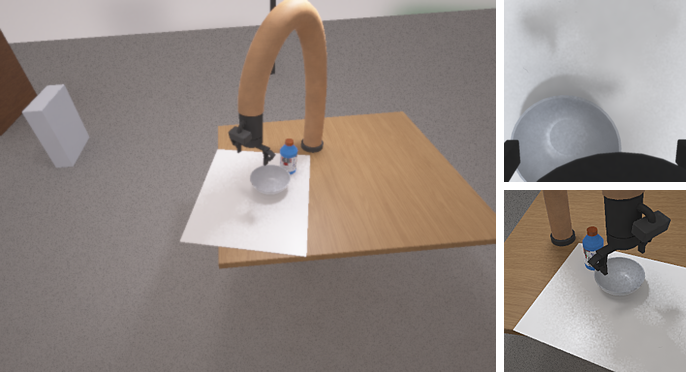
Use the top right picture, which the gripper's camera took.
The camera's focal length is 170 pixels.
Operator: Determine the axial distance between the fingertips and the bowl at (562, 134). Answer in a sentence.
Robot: The forward offset of the bowl at (562, 134) from the gripper's fingertips along the tool axis is 0.138 m.
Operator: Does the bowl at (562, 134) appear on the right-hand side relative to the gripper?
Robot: Nope.
